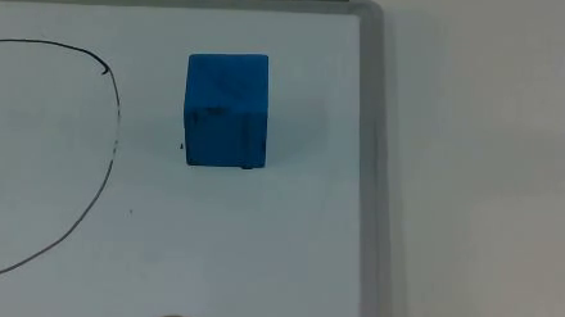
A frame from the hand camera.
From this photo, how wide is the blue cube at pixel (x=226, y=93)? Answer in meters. 0.046 meters
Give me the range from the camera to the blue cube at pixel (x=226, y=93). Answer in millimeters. 444 millimeters
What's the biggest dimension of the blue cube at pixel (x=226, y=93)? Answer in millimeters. 67 millimeters
